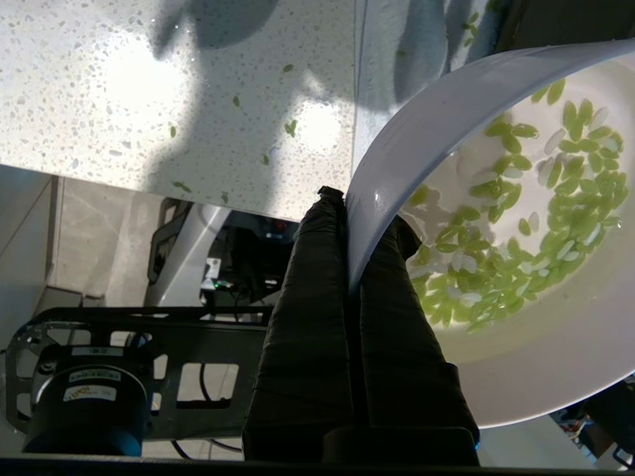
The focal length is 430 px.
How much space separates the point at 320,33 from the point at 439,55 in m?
0.100

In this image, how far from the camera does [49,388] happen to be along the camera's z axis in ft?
1.139

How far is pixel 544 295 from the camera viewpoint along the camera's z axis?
198 millimetres

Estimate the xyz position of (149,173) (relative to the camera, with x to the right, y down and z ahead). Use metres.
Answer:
(-0.138, -0.053, 0.345)

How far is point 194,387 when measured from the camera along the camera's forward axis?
0.467 metres

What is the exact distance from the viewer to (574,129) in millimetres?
164

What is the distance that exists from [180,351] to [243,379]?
0.080 m

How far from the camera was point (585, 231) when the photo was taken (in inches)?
7.30

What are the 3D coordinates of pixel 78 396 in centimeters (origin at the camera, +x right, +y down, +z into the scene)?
(-19.5, 13.0, 33.8)

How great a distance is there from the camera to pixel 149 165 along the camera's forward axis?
0.342 metres

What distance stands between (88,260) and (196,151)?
122.0cm

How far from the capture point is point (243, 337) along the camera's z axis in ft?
1.400

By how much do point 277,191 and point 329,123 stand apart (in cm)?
7.4

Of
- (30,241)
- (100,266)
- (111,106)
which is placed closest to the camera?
(111,106)

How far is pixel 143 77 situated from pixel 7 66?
0.289 feet

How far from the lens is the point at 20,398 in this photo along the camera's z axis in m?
0.380

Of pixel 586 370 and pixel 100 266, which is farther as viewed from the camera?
pixel 100 266

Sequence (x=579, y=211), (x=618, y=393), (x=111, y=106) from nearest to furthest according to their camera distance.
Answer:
(x=579, y=211) < (x=111, y=106) < (x=618, y=393)

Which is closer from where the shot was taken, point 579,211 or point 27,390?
point 579,211

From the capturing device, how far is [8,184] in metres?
0.745

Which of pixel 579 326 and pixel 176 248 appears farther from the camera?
pixel 176 248

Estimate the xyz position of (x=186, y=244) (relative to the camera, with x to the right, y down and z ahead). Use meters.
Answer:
(-0.346, 0.016, 1.120)

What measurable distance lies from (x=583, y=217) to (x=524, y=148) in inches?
1.81
